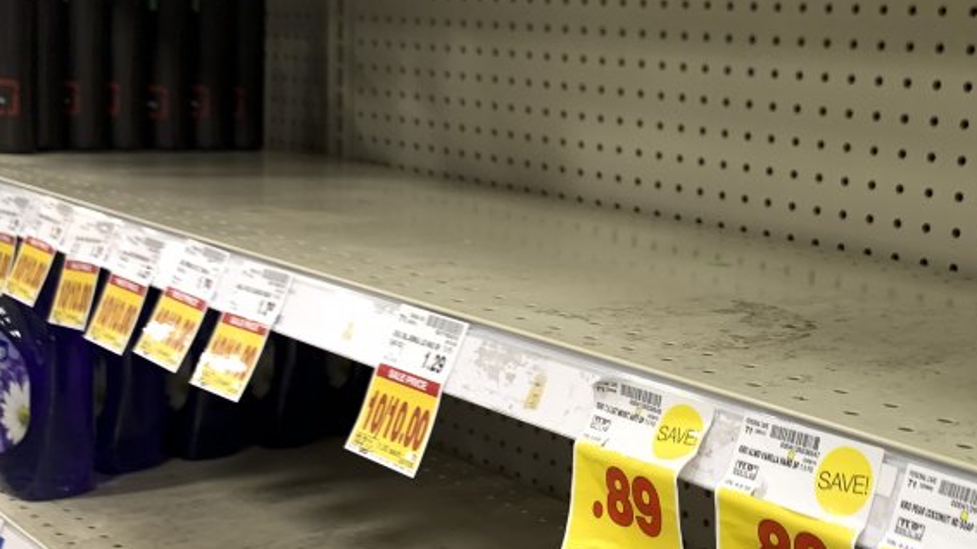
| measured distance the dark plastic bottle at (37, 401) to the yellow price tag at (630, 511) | 74 centimetres. |
